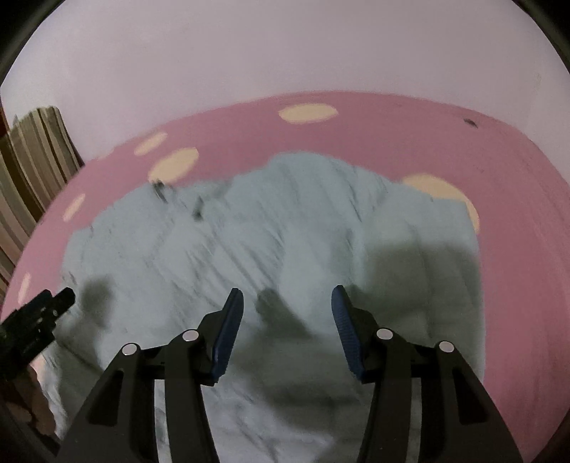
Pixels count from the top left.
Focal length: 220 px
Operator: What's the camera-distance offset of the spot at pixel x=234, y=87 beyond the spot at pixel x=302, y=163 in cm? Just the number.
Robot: 23.8
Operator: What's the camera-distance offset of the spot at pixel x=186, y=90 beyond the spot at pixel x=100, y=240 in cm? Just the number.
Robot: 25.8
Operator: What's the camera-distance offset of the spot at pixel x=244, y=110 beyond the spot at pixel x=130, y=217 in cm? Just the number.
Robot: 21.2
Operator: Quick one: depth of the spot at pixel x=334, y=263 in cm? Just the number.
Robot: 16.2
